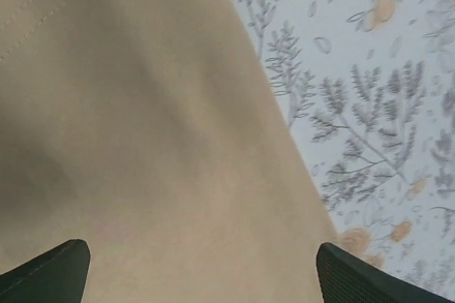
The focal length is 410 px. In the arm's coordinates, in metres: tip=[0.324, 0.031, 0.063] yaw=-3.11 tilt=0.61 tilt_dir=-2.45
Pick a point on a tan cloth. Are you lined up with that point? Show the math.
Tan cloth: pixel (73, 92)
Spot straight below the gripper: (148, 192)
Error right in the picture ≈ -0.026 m
Error up in the picture ≈ 0.050 m
Picture right, in the arm's axes = (cos(yaw), sin(yaw)) = (cos(-3.11), sin(-3.11)) = (-1.000, -0.032)
Picture up, in the arm's axes = (-sin(yaw), cos(yaw)) = (0.032, -1.000)
Move = error right * picture right + error up * picture up = -0.026 * (-1.000, -0.032) + 0.050 * (0.032, -1.000) = (0.028, -0.049) m
New position = tip + move = (0.324, 0.031) + (0.028, -0.049) = (0.352, -0.018) m
Length of the move = sqrt(0.028^2 + (-0.049)^2) = 0.056 m
Lined up (within 0.02 m)? 0.056 >= 0.02, so no
